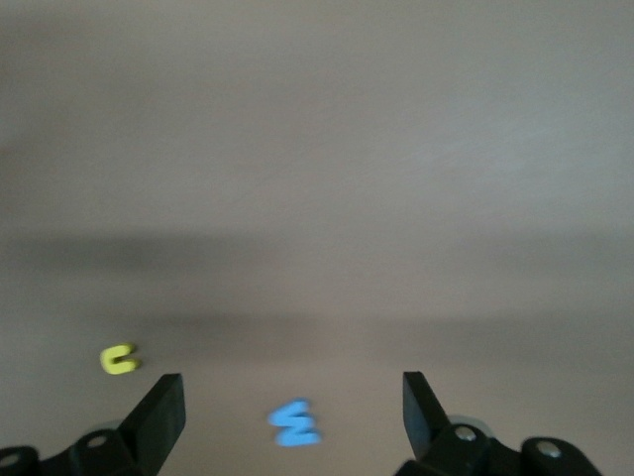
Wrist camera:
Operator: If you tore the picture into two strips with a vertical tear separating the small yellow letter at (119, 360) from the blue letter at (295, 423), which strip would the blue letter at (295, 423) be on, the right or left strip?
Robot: right
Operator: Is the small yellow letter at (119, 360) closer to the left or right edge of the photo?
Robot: left
